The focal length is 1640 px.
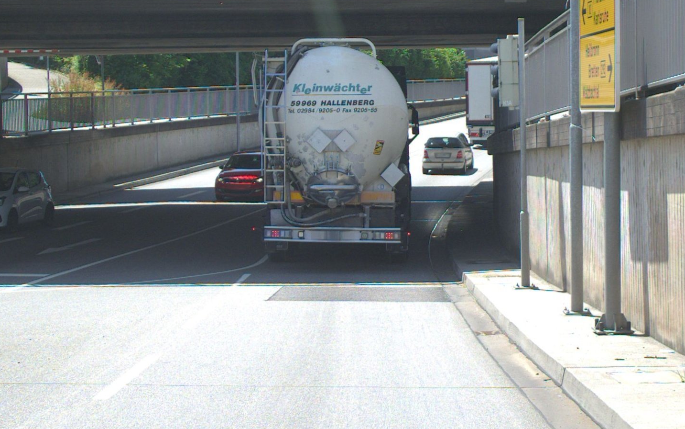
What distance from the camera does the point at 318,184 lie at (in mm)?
26817

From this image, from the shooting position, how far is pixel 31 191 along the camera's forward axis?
38.8 meters

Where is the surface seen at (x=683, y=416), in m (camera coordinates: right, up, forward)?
(2.15, -1.26, 10.28)

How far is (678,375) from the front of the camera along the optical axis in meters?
12.5

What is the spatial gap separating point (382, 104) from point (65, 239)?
1184 centimetres

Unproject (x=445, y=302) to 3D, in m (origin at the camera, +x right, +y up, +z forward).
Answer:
(1.37, -1.16, 21.75)

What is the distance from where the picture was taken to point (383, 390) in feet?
42.6

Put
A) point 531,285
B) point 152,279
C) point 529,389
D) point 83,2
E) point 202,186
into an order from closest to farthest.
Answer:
point 529,389
point 531,285
point 152,279
point 83,2
point 202,186

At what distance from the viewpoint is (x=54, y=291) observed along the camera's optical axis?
2335 cm

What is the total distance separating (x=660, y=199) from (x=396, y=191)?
40.4 feet

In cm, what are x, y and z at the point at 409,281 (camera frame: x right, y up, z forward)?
(104, -103, 2541)

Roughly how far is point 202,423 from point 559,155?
1224cm

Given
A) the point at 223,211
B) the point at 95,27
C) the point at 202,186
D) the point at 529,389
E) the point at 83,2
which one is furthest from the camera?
the point at 202,186

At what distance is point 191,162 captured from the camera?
66.2 meters

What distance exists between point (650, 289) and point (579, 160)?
4964 mm

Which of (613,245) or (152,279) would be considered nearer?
(613,245)

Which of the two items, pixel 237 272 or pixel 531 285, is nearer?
pixel 531 285

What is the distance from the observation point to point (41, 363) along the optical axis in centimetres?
1483

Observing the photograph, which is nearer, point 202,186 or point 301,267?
point 301,267

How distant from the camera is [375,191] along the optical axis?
26867 mm

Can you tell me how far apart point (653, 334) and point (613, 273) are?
2.67m

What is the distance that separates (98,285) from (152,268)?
3344mm

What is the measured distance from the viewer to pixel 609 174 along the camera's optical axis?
18138 mm
